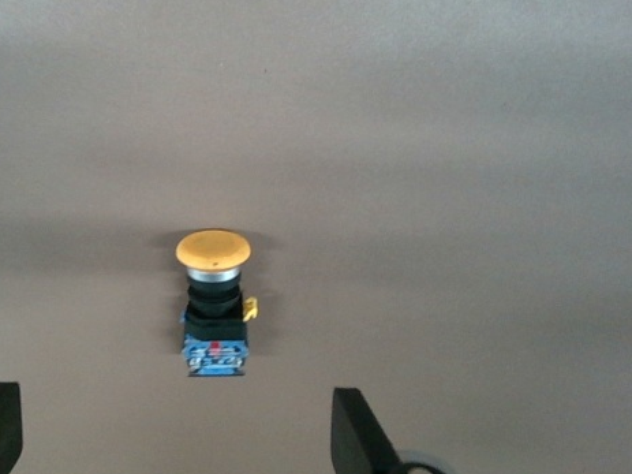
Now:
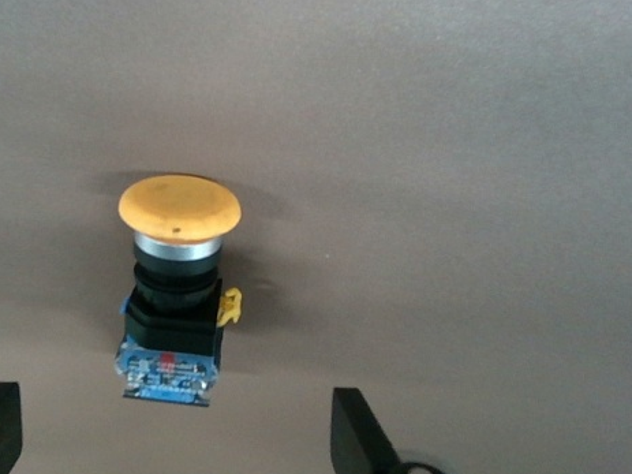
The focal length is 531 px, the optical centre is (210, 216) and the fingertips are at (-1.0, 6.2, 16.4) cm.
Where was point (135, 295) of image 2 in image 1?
[190, 307]
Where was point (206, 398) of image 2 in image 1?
[242, 369]
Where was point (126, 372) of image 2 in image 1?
[189, 359]
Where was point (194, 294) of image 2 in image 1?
[227, 302]
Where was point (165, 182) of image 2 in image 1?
[202, 235]
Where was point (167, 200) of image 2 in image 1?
[205, 246]
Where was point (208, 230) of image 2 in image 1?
[233, 262]
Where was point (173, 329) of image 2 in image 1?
[216, 326]
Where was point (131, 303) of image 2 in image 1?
[188, 313]
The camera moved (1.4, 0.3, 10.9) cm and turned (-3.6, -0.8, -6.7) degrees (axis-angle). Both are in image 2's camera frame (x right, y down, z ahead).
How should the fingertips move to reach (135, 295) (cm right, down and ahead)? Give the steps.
Same point in image 1: (190, 307)
Lens distortion: small
With the camera's turn undone = (190, 307) rotated by (3.6, 0.8, 6.7) degrees = (189, 271)
Parallax in x = 189 - 135 = 54 px
Pixels from centre = 189 - 210 = -21 px
Depth = (focal length * move right - pixels from centre * move ahead) / parallax = (531 * 1.4 - (-21) * 10.9) / 54 = (743.4 - (-228.9)) / 54 = 972.3 / 54 = 18.0 cm
Right of the camera = (x - centre x) * depth / focal length = (135 - 210) * 18.0 / 531 = -2.5 cm
Down from the camera = (y - centre y) * depth / focal length = (295 - 216) * 18.0 / 531 = 2.7 cm
From the fingertips = (right, down, depth) - fingertips = (-2.5, 2.7, 18.0) - (-1.0, 6.2, 16.4) = (-1.5, -3.5, 1.6) cm
Between the fingers? no
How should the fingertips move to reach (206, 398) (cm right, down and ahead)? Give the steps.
Same point in image 1: (242, 369)
Lens distortion: small
With the camera's turn undone = (242, 369) rotated by (3.6, 0.8, 6.7) degrees = (233, 337)
Parallax in y = 337 - 398 = -61 px
Pixels from centre = 337 - 216 = 121 px
Depth = (focal length * move down - pixels from centre * move ahead) / parallax = (531 * 0.3 - 121 * 10.9) / (-61) = (159.3 - 1318.9) / (-61) = -1159.6 / (-61) = 19.0 cm
Right of the camera = (x - centre x) * depth / focal length = (206 - 210) * 19.0 / 531 = -0.1 cm
Down from the camera = (y - centre y) * depth / focal length = (398 - 216) * 19.0 / 531 = 6.5 cm
From the fingertips = (right, down, depth) - fingertips = (-0.1, 6.5, 19.0) - (-1.0, 6.2, 16.4) = (0.9, 0.3, 2.6) cm
Between the fingers? no
